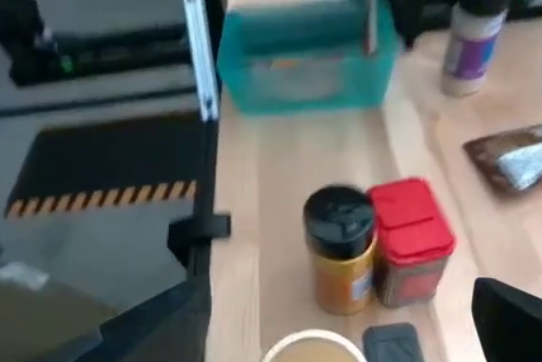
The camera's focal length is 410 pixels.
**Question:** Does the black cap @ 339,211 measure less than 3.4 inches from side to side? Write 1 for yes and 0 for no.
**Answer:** 1

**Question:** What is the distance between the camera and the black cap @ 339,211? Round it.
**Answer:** Estimated at 25 centimetres.

